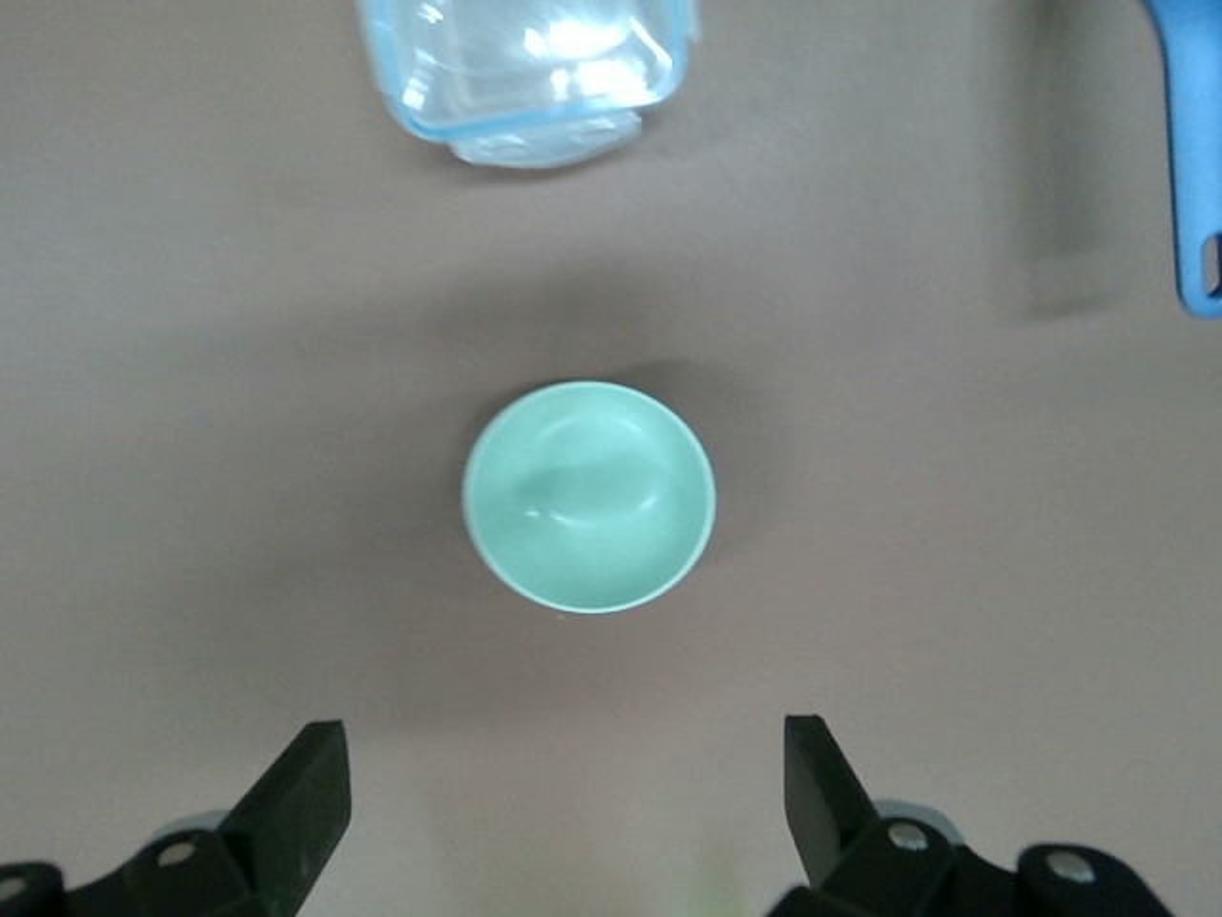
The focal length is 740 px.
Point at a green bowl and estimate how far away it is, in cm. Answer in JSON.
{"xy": [587, 486], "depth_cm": 44.0}
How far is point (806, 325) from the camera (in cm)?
41.6
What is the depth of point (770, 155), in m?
0.387
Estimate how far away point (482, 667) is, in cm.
49.4
